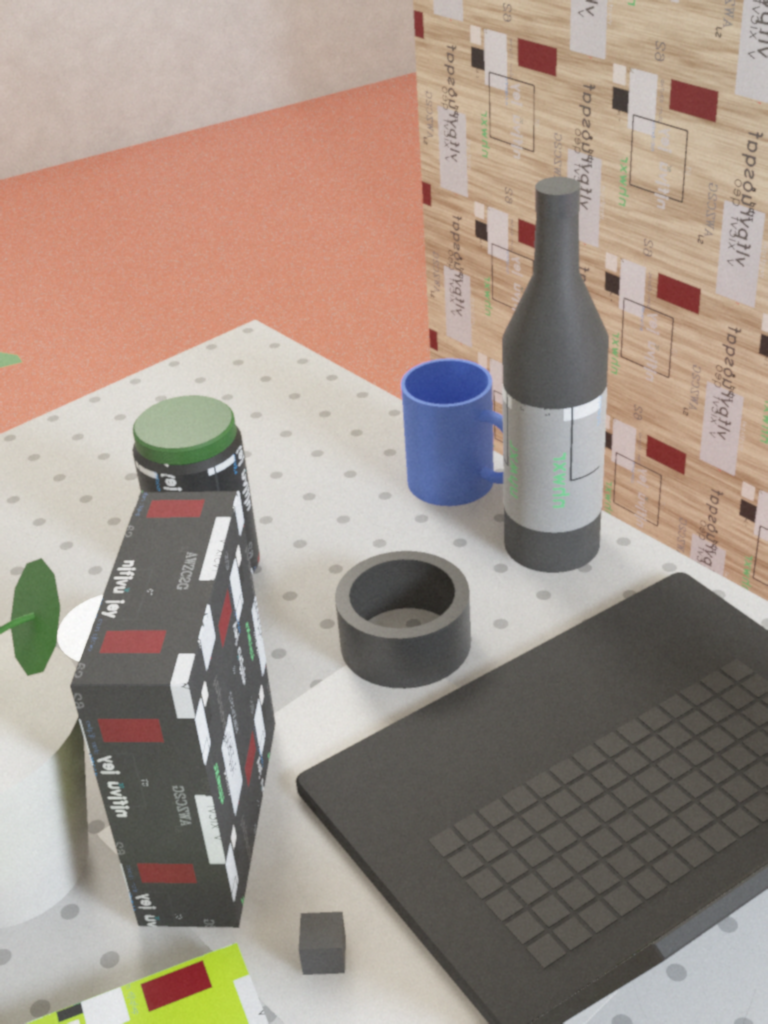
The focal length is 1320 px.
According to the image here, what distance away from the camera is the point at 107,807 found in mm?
723

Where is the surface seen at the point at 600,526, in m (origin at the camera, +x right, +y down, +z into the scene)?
(0.169, 0.011, 1.032)

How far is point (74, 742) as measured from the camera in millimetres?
751

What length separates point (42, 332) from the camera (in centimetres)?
295.4

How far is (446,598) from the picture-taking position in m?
0.974

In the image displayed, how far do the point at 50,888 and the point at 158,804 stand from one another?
0.408ft

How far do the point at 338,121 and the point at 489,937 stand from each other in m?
3.435

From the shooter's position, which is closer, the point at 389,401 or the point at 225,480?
the point at 225,480

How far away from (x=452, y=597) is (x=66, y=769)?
0.325 m

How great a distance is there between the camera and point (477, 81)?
1341mm

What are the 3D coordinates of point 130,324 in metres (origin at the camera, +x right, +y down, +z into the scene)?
(-0.567, -0.419, 2.958)

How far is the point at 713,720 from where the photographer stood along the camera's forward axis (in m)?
0.875

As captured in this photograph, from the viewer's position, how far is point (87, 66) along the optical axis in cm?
365.7

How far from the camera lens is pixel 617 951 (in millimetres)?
739

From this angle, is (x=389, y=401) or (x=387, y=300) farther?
(x=387, y=300)

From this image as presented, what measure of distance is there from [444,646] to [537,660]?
0.221ft

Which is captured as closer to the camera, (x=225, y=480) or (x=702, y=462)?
(x=225, y=480)
